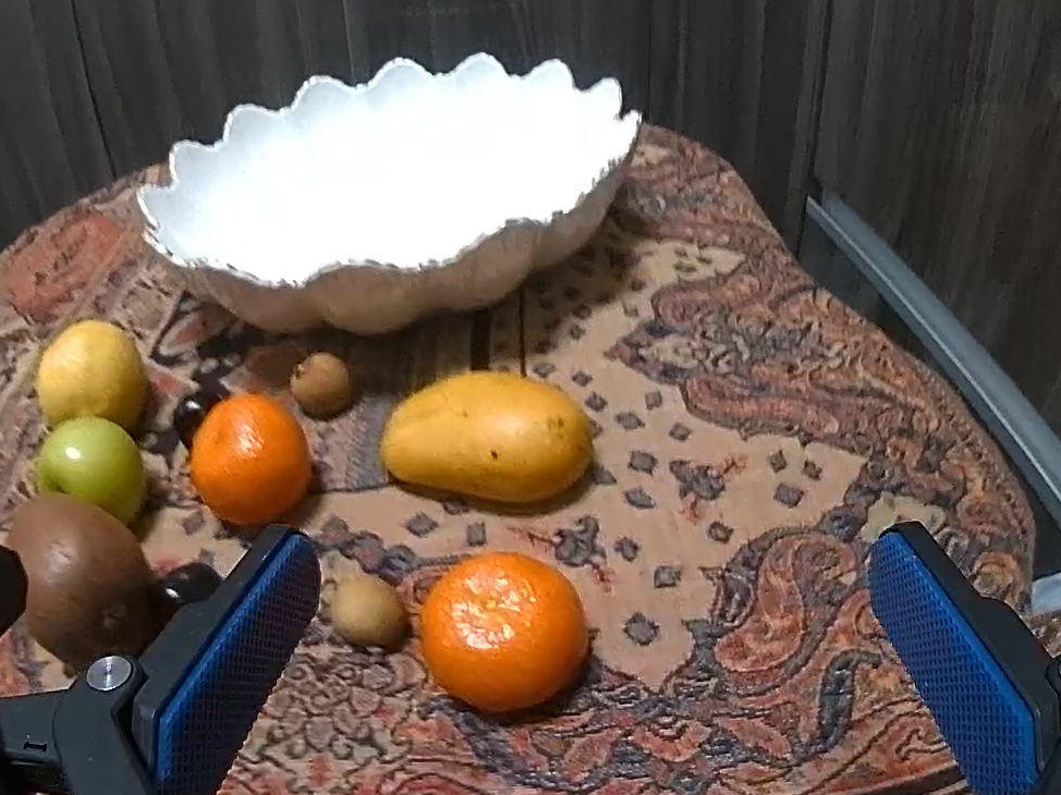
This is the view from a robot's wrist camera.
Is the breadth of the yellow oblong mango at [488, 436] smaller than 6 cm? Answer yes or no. yes
